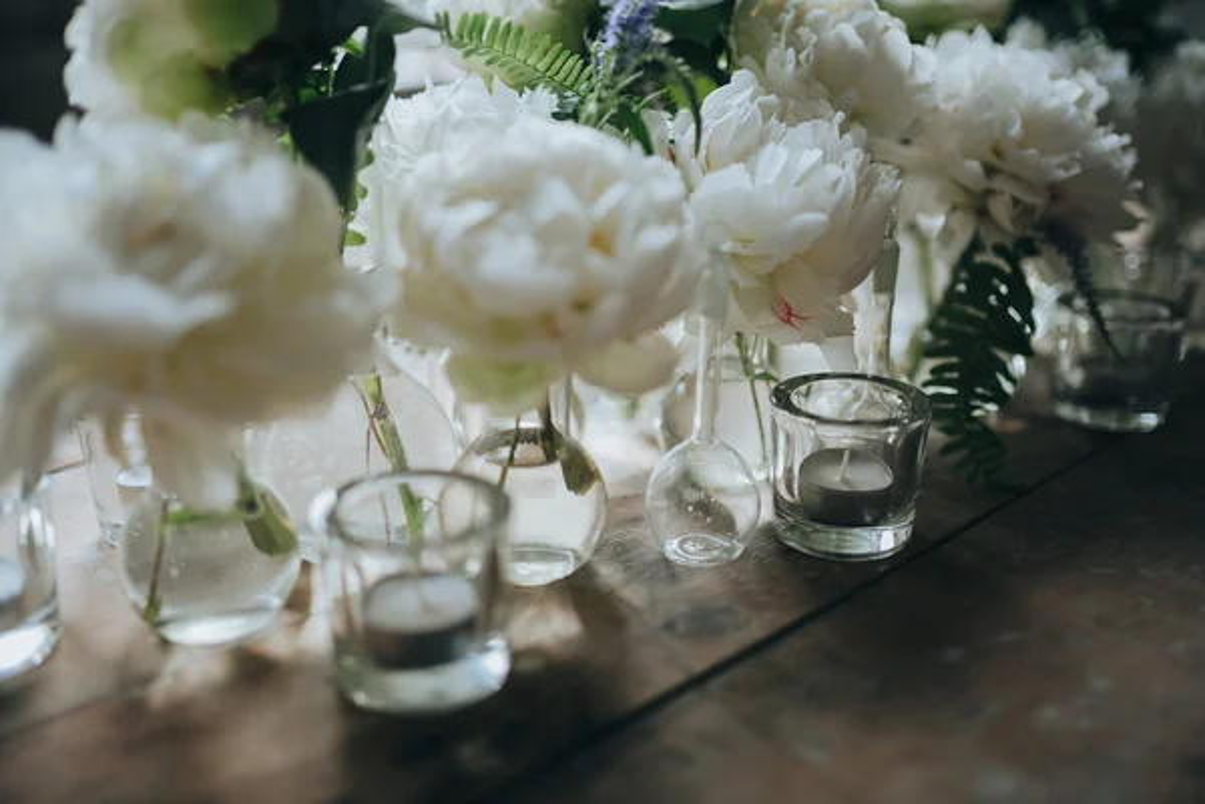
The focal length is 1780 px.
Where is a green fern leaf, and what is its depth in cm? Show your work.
Pixel: (979, 354)
Edge pixels: (965, 475), (993, 246)
Apparent span = √((993 - 965)² + (475 - 246)²) = 231 px
Real span ≈ 9.8 cm
Depth = focal length × real span / apparent span = 1780 × 9.8 / 231 = 75.5 cm
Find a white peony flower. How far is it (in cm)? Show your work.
Pixel: (537, 256)
Edge pixels: (376, 244), (693, 272)
Apparent span = √((693 - 376)² + (272 - 244)²) = 318 px
Real span ≈ 9.3 cm
Depth = focal length × real span / apparent span = 1780 × 9.3 / 318 = 52.1 cm
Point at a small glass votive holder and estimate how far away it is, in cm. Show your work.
Pixel: (414, 589)
Edge pixels: (404, 473), (424, 714)
Apparent span = √((424 - 404)² + (714 - 473)²) = 242 px
Real span ≈ 7.4 cm
Depth = focal length × real span / apparent span = 1780 × 7.4 / 242 = 54.4 cm
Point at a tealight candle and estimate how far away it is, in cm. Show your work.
Pixel: (418, 620)
Edge pixels: (364, 632), (476, 608)
Apparent span = √((476 - 364)² + (632 - 608)²) = 115 px
Real span ≈ 3.5 cm
Depth = focal length × real span / apparent span = 1780 × 3.5 / 115 = 54.2 cm
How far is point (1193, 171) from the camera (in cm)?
97.8
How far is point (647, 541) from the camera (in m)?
0.669
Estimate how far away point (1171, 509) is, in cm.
71.0
